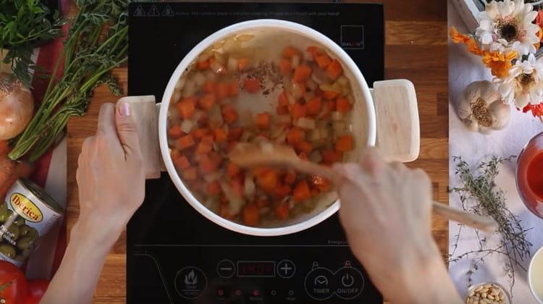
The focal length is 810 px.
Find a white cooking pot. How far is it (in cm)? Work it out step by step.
Pixel: (369, 117)
Opposite edges: (141, 126), (417, 111)
Apparent span = √((417 − 141)² + (126 − 111)²) = 276 px
Real span ≈ 28.4 cm
Depth = focal length × real span / apparent span = 810 × 28.4 / 276 = 83.3 cm
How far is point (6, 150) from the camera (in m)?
0.97
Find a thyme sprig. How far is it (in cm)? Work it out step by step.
Pixel: (494, 207)
Opposite edges: (460, 158), (511, 289)
Apparent span = √((511 − 460)² + (289 − 158)²) = 141 px
Real span ≈ 16.6 cm
Depth = focal length × real span / apparent span = 810 × 16.6 / 141 = 95.4 cm
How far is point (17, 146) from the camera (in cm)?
95.7
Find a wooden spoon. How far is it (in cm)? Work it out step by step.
Pixel: (307, 166)
Opposite edges: (235, 147), (496, 227)
Apparent span = √((496 − 235)² + (227 − 147)²) = 273 px
Real span ≈ 28.3 cm
Depth = focal length × real span / apparent span = 810 × 28.3 / 273 = 84.0 cm
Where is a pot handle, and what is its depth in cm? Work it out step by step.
Pixel: (397, 120)
Opposite edges: (392, 80), (402, 161)
Apparent span = √((402 − 392)² + (161 − 80)²) = 82 px
Real span ≈ 8.4 cm
Depth = focal length × real span / apparent span = 810 × 8.4 / 82 = 83.0 cm
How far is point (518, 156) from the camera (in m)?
0.95
